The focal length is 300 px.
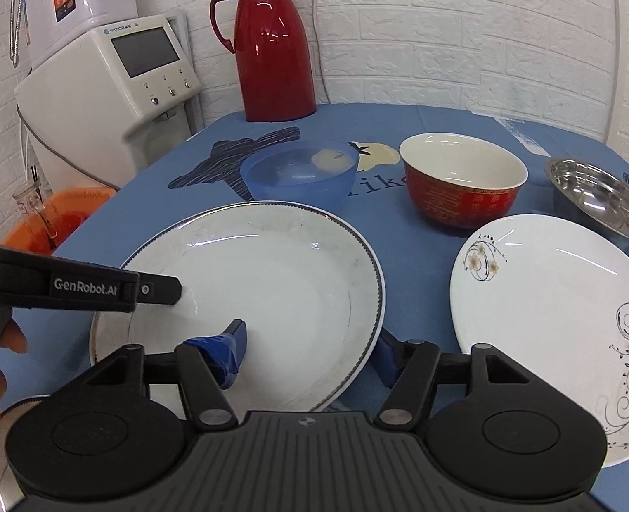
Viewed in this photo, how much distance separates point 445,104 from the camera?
0.528 metres

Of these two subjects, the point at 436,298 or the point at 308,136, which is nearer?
the point at 436,298

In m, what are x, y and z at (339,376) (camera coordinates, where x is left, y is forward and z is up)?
(-0.010, 0.116, -0.048)

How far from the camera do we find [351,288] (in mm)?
156

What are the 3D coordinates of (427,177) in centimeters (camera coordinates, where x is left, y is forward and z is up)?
(-7.8, 19.8, 5.4)

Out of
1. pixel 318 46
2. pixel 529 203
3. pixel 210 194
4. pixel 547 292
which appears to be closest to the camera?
pixel 547 292

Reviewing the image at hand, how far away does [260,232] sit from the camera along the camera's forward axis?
0.646 ft

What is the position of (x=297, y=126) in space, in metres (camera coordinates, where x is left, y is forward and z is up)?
(0.027, 0.477, 0.214)

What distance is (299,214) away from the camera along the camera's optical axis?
0.619ft

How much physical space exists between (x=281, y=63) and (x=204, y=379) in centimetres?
53.1

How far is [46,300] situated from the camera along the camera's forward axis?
0.088 metres

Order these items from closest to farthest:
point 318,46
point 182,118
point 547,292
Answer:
1. point 547,292
2. point 318,46
3. point 182,118

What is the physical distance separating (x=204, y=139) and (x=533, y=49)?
0.666 meters

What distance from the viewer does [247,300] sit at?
0.171 metres

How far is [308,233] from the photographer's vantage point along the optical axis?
0.185m

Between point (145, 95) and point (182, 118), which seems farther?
point (182, 118)

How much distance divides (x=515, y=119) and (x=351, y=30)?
37.6 centimetres

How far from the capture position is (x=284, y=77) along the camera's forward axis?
471mm

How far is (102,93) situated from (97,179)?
0.216 metres

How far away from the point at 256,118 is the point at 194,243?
404 millimetres

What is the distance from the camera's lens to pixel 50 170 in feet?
1.808

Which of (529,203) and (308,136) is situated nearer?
(529,203)

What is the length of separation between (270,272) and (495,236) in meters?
0.150
